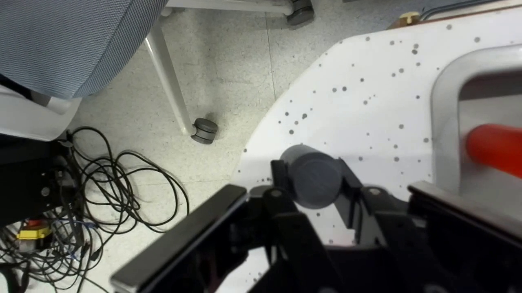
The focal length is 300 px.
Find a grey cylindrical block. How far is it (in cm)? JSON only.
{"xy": [314, 168], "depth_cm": 14.5}
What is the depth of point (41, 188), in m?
0.862
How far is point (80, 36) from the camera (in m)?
0.343
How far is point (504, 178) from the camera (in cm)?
23.7
